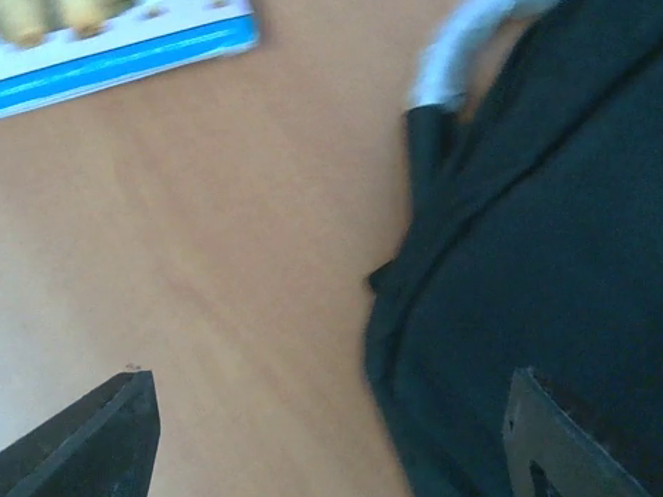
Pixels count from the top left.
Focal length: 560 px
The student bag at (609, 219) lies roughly 13 centimetres from the fingertips.
